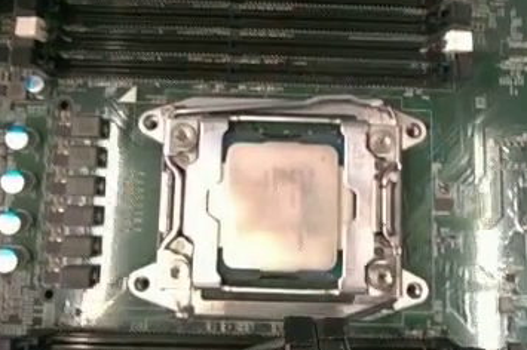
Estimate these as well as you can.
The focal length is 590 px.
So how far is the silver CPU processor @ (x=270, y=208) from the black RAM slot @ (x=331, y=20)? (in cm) 7.2 centimeters
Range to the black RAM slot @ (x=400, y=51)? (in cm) 21.3 centimeters
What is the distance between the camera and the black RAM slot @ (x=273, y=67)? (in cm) 21.3 centimeters
